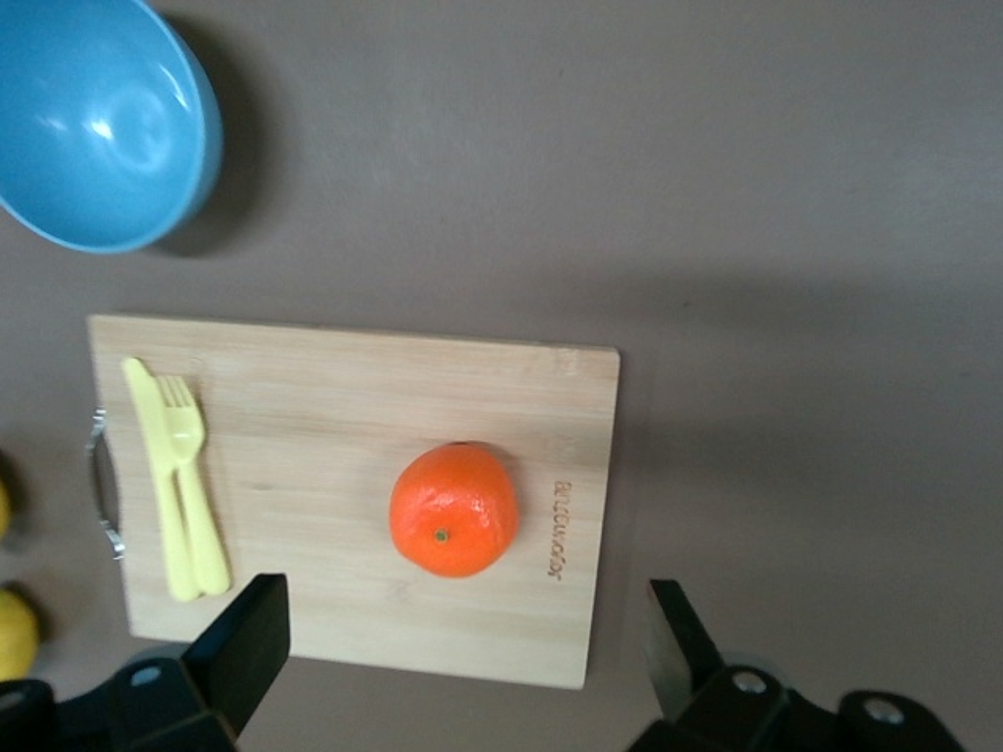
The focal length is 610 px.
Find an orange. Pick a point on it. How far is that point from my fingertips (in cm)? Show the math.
Where the fingertips would meet: pixel (468, 612), depth: about 16.4 cm
Orange: pixel (455, 508), depth: about 33.2 cm
Forward = object depth - fingertip depth = 33.2 - 16.4 = 16.8 cm
Right of the fingertips: about -1.8 cm
Down from the fingertips: about 0.6 cm
Total distance = sqrt(forward^2 + right^2 + down^2) = sqrt(16.8^2 + (-1.8)^2 + 0.6^2) = 16.9 cm
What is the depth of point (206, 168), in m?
0.314
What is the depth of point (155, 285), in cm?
38.1
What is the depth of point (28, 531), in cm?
43.7
